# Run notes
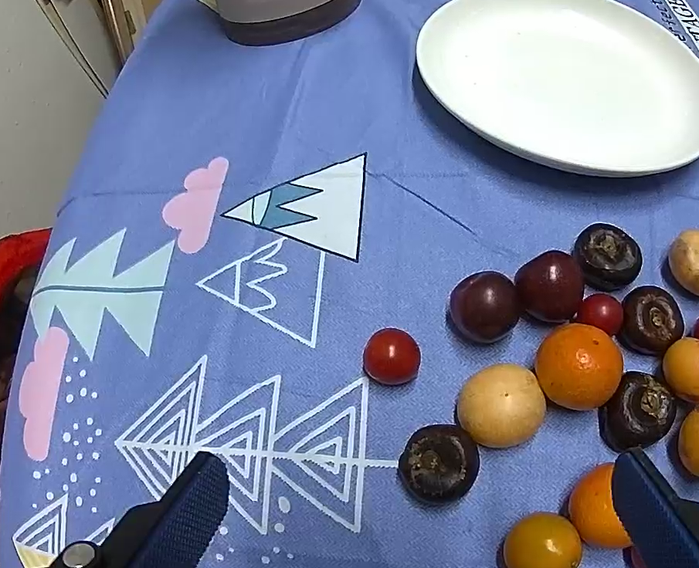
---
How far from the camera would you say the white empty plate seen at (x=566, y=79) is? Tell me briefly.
About 344mm from the camera.
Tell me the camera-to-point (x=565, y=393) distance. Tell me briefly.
212mm or so.
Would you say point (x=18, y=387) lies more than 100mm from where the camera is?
yes
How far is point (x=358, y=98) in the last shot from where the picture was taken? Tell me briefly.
The camera is 374mm from point (x=358, y=98) in the last shot.
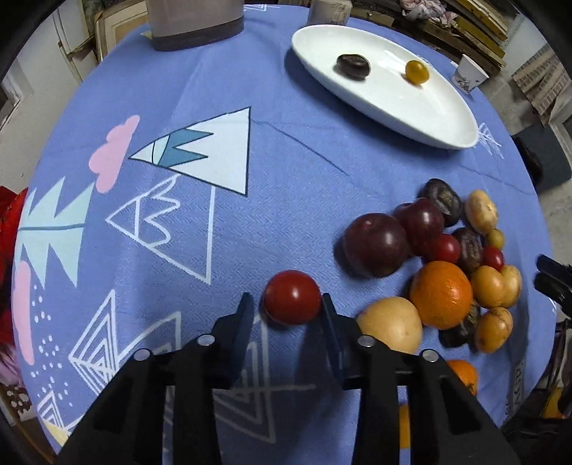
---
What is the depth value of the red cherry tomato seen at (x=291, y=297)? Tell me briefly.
105mm.
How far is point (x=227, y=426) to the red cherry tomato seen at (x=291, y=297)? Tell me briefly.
Roughly 99mm.
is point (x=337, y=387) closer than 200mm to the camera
yes
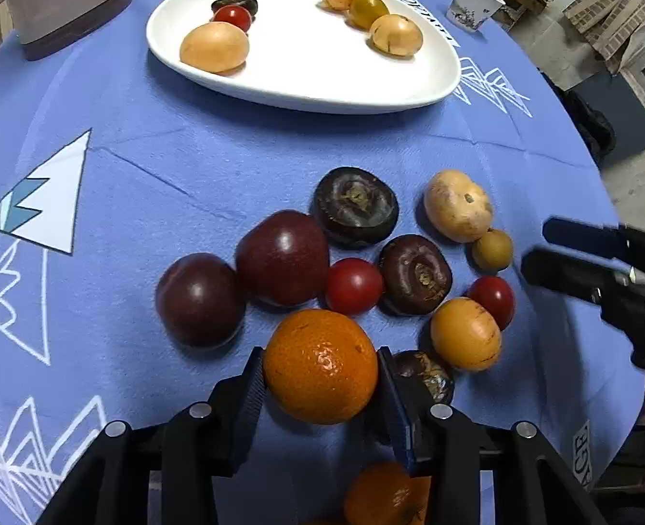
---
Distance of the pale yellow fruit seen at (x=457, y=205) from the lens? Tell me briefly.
150mm from the camera.
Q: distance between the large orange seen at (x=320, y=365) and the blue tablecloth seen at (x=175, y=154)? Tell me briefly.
Roughly 138mm in a straight line.
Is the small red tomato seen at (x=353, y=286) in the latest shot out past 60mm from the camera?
yes
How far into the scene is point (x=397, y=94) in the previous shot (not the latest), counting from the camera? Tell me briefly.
That's 195mm.
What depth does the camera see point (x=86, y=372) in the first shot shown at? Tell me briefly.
The camera is 300mm from point (x=86, y=372) in the first shot shown.
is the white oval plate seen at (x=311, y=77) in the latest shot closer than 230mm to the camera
yes
